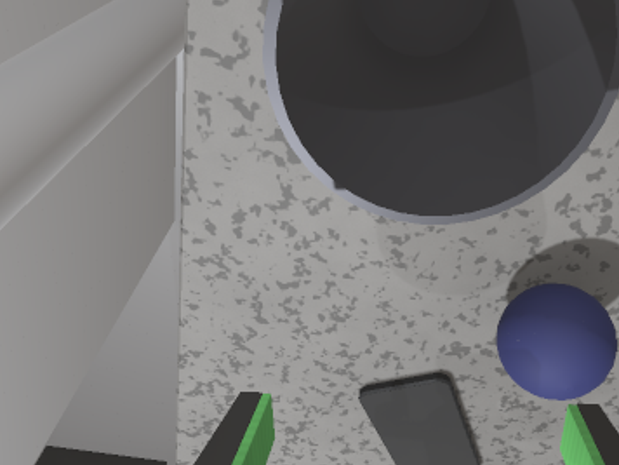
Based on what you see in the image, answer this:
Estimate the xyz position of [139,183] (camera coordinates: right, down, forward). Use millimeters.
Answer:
(-346, -98, 1137)

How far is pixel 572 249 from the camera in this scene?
26.8cm

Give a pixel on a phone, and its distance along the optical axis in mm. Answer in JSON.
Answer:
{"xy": [421, 427], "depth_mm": 377}

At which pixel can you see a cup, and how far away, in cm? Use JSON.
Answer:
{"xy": [444, 70], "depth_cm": 20.3}

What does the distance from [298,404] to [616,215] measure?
0.870 feet

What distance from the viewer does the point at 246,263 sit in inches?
12.08

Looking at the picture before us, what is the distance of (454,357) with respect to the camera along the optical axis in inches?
13.22

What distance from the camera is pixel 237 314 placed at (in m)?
0.334

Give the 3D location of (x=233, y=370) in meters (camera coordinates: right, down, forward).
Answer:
(-0.052, 0.100, 0.370)

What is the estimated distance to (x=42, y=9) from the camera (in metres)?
0.676

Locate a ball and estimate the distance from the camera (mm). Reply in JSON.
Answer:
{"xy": [557, 342], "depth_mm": 238}

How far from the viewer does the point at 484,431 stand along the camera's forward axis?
0.385m

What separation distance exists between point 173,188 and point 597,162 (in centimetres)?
125.8

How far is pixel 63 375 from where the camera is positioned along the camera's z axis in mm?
959

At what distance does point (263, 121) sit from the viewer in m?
0.250
